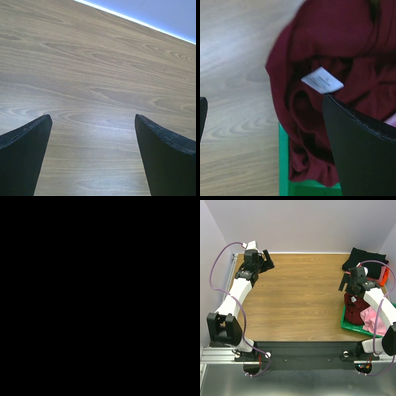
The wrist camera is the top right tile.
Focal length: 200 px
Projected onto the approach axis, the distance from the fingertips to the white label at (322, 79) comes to 49 mm.
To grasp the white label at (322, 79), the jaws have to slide right.
